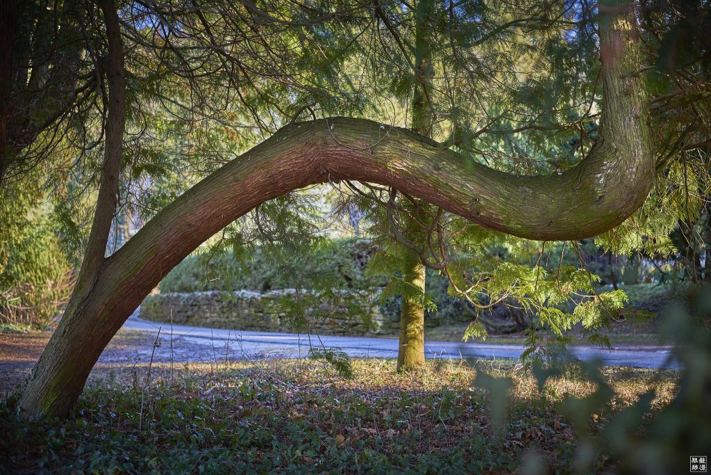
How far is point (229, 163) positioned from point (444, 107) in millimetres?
2287

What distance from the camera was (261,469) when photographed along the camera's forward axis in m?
3.36

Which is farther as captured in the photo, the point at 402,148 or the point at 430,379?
the point at 430,379

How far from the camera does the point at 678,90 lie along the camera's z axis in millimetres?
3371

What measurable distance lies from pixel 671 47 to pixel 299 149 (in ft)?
8.66

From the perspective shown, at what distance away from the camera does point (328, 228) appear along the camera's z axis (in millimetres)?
6328

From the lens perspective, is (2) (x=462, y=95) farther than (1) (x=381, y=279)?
No

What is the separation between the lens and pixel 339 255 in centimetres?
1600

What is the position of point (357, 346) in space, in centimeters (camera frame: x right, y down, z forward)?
(6, 258, 1215)

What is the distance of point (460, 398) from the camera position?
17.9 feet

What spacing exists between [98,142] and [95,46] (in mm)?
962

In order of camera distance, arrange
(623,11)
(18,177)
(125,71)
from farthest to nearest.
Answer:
1. (18,177)
2. (125,71)
3. (623,11)

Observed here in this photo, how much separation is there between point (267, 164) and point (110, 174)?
5.45ft

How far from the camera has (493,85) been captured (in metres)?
4.95

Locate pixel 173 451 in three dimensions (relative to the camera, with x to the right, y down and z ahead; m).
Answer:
(-1.25, 1.46, 3.51)

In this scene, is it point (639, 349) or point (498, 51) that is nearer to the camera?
point (498, 51)

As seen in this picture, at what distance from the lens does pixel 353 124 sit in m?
3.76

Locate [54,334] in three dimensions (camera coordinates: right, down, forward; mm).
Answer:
(-2496, 800, 4254)

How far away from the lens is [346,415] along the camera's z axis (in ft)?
15.7

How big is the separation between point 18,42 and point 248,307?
14.1 meters

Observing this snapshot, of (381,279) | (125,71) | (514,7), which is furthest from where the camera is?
(381,279)

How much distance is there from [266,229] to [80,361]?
233 centimetres

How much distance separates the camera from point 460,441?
401cm
